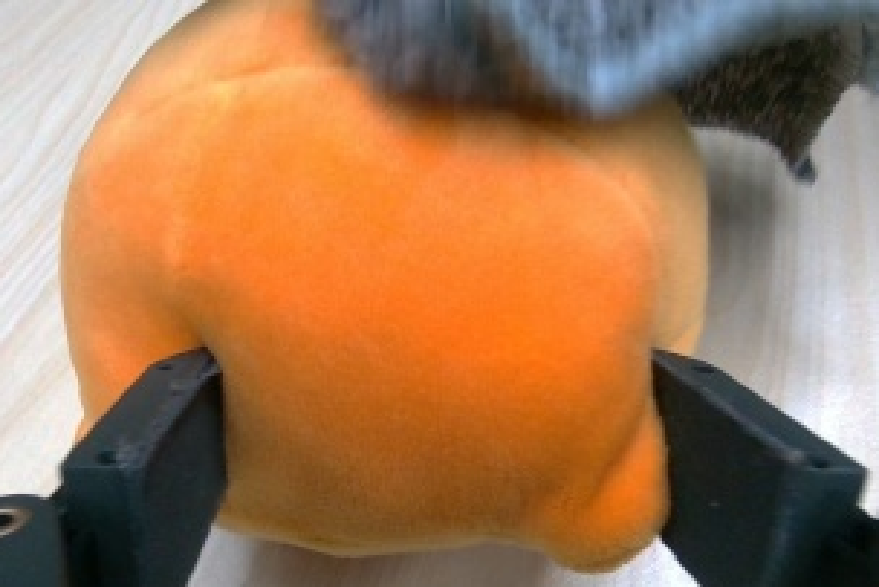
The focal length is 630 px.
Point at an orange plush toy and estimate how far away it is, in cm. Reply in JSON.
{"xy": [426, 264], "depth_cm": 7.3}
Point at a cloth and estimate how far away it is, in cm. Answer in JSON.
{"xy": [562, 50], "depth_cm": 7.4}
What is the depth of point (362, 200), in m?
0.074
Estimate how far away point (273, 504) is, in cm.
8.8
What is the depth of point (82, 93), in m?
0.310
